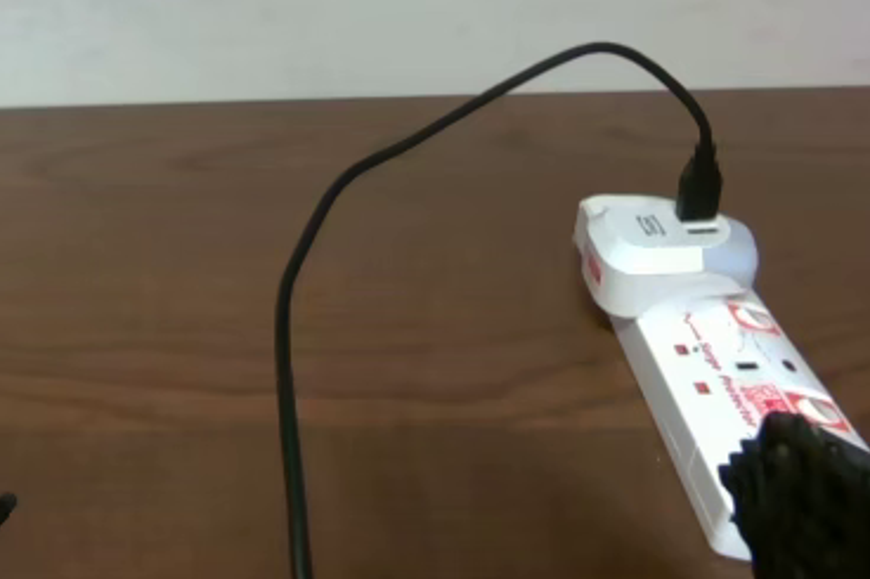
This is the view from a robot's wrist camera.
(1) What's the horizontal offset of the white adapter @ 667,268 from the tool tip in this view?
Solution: Right: 13.6 centimetres.
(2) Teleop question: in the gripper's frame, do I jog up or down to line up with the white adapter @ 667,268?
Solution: Down.
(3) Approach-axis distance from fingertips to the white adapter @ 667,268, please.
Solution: 21.5 centimetres.
